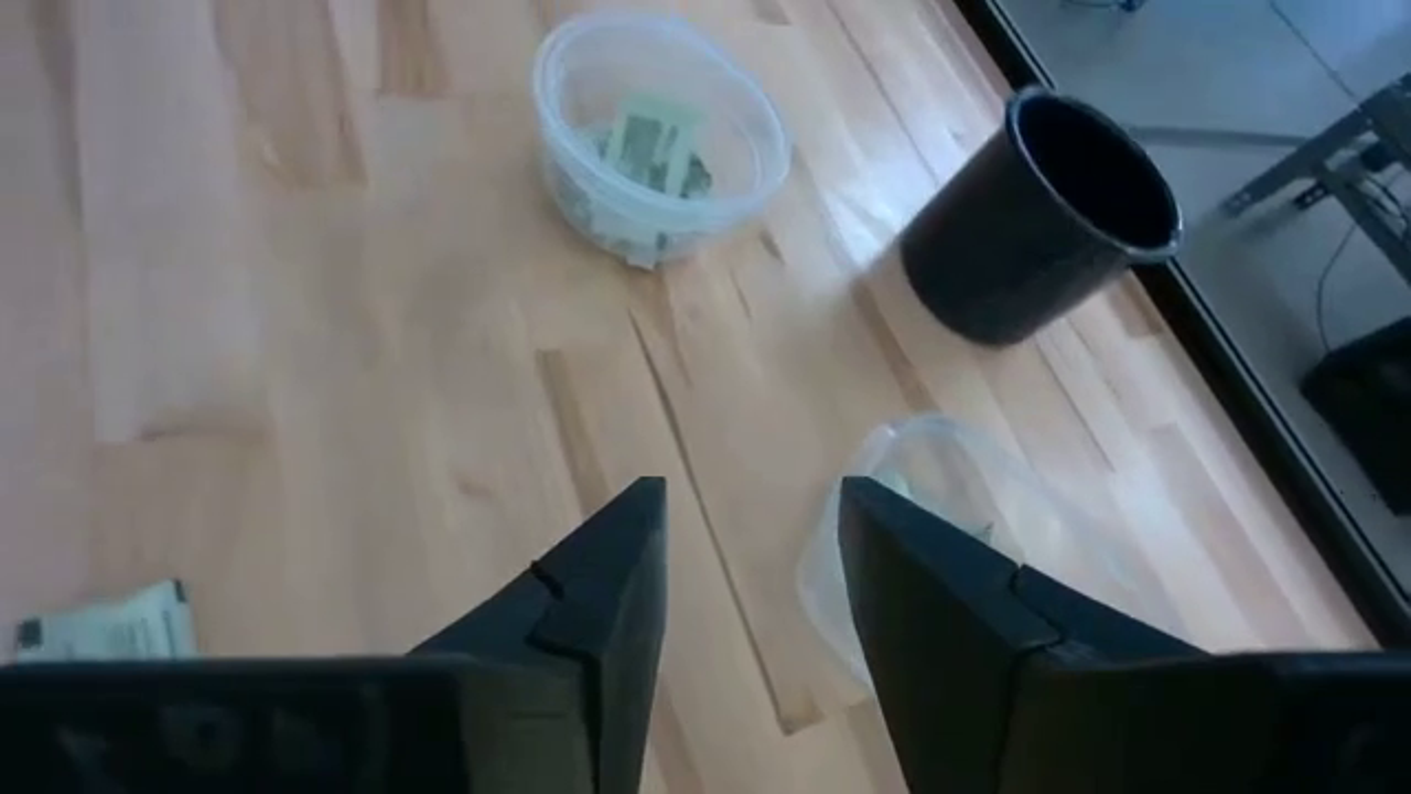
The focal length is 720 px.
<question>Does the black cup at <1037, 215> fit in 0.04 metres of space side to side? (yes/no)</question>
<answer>No</answer>
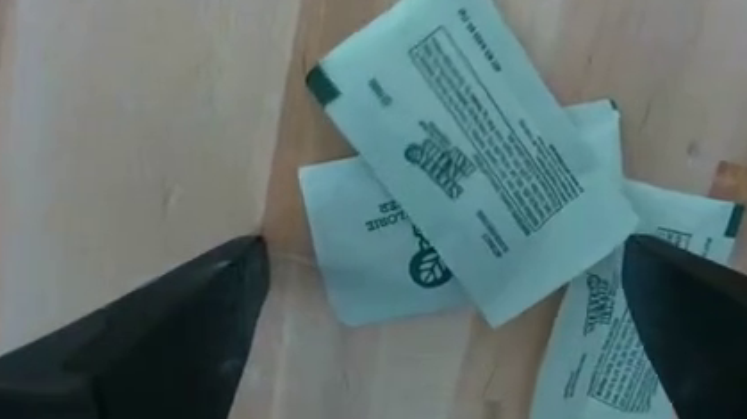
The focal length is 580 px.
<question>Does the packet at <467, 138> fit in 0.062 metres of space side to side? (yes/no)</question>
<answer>Yes</answer>
